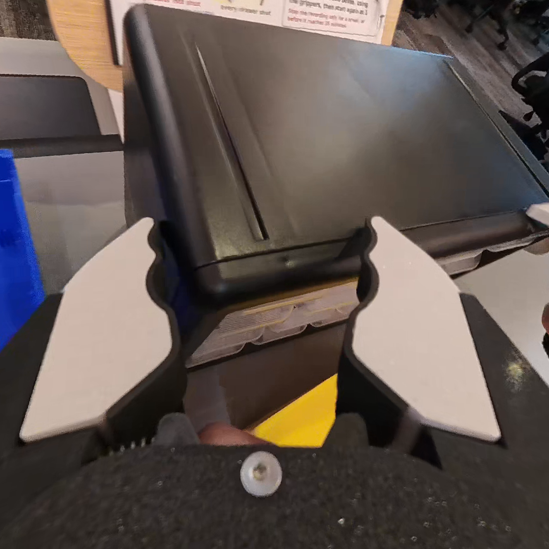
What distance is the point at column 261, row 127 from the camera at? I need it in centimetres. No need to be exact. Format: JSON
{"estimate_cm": 14}
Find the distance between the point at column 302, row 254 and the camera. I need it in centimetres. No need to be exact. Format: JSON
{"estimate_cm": 13}
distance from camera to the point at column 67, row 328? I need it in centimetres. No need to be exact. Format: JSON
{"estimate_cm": 8}
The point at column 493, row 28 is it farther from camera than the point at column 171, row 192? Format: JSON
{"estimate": true}
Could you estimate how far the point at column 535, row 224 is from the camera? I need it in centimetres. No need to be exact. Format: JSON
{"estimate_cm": 20}
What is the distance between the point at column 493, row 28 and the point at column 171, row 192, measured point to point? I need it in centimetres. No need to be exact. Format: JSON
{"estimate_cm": 450}
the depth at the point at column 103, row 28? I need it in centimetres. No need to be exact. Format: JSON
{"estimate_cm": 22}
